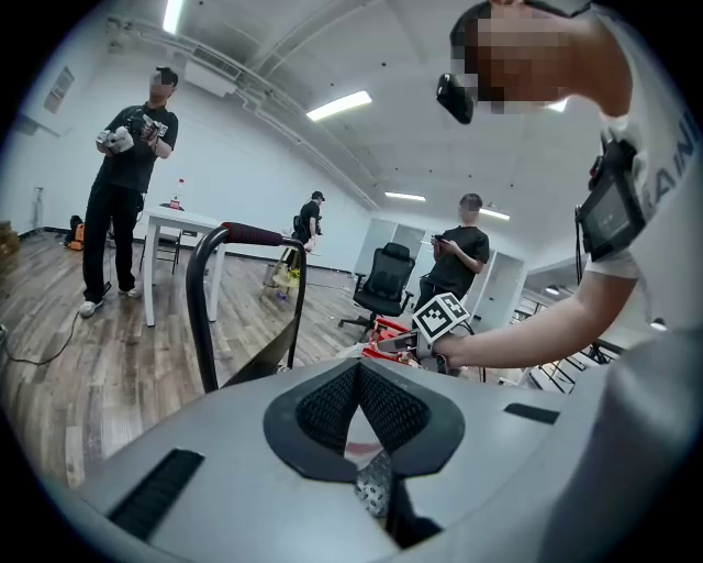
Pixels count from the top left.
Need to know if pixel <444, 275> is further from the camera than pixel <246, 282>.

no

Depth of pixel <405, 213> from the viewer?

5.25 m

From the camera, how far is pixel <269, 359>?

0.44 m

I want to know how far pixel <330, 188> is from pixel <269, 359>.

4.73 m

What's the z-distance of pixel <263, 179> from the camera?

2.86 m

